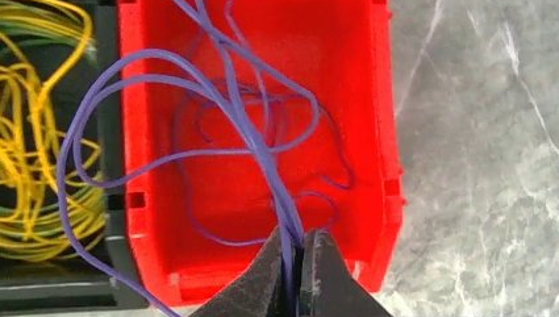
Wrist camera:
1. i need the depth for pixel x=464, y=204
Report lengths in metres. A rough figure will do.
0.34 m
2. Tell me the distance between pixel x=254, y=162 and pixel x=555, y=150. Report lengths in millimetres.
186 mm
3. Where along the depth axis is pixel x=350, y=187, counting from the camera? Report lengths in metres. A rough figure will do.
0.31 m
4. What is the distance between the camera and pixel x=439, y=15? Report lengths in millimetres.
342 mm
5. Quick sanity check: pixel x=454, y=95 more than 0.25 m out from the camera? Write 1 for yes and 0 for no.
1
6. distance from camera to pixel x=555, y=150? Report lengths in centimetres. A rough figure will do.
34 cm
